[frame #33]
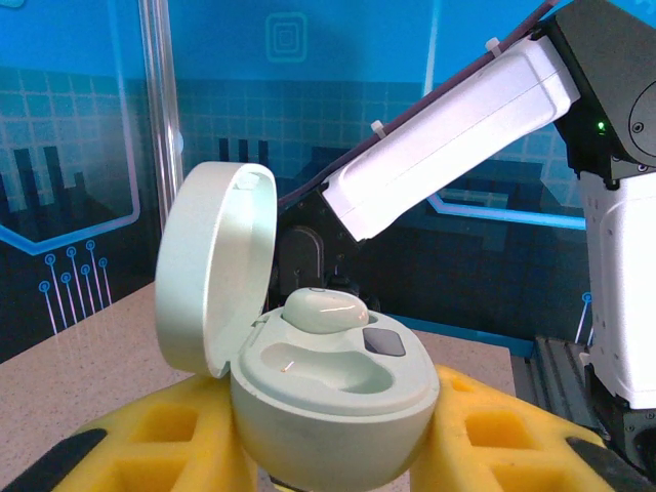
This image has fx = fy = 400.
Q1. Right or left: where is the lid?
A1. left

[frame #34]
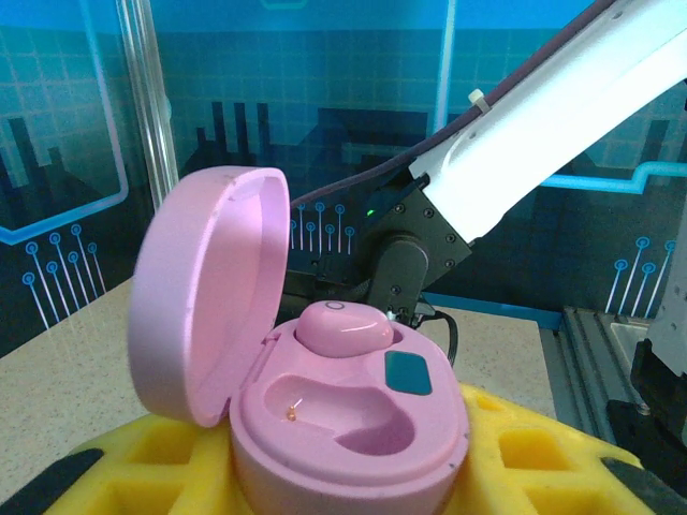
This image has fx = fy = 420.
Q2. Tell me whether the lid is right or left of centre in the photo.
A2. left

